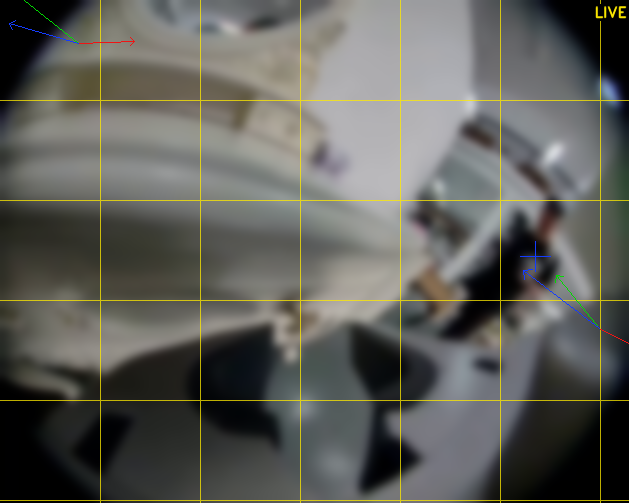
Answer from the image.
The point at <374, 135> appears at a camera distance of 50.4 cm.
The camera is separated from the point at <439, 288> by 64.4 cm.
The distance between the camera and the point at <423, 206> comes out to 531.2 cm.
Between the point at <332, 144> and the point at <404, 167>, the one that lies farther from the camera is the point at <404, 167>.
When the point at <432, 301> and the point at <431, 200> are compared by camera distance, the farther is the point at <431, 200>.
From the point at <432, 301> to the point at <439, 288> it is 8.1 cm.
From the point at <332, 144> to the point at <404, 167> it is 76.9 cm.
